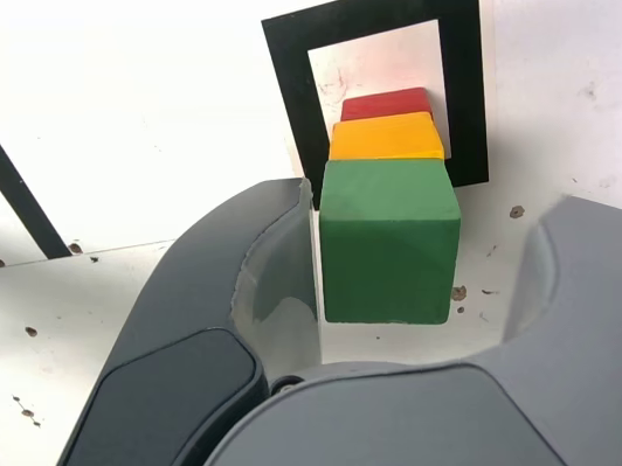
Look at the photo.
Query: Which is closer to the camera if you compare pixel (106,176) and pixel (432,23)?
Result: Looking at pixel (106,176) and pixel (432,23), the camera sits closer to pixel (432,23).
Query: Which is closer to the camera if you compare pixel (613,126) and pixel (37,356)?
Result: Looking at pixel (613,126) and pixel (37,356), the camera sits closer to pixel (613,126).
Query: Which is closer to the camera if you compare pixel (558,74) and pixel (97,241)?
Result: Looking at pixel (558,74) and pixel (97,241), the camera sits closer to pixel (558,74).
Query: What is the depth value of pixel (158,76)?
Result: The distance from the camera to pixel (158,76) is 23.2 cm.
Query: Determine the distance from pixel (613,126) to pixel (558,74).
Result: The distance from pixel (613,126) to pixel (558,74) is 4.1 cm.
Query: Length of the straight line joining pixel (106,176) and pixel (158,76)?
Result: The actual distance between pixel (106,176) and pixel (158,76) is close to 7.3 cm.
